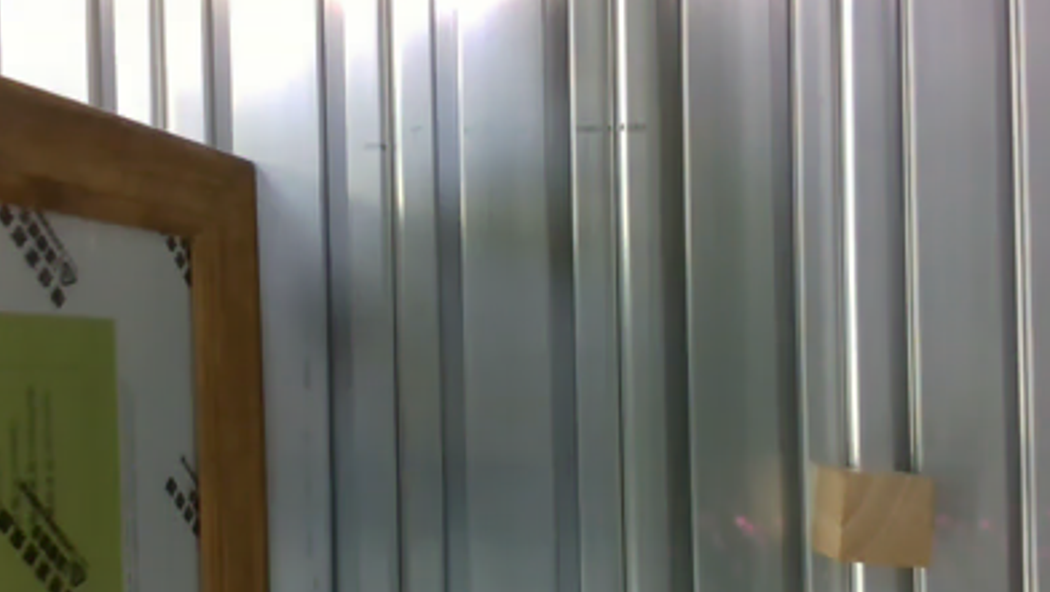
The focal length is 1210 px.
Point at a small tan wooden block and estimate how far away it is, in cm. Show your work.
Pixel: (871, 526)
Endpoints: (869, 564), (877, 473)
Size in pixels = √((877 - 869)² + (564 - 473)²) = 91 px
Real size ≈ 3.0 cm
Distance = focal length · real size / size in pixels = 1210 · 3.0 / 91 = 39.9 cm
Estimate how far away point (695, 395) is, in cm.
43.0
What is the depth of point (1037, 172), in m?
0.431
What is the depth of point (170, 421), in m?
0.387
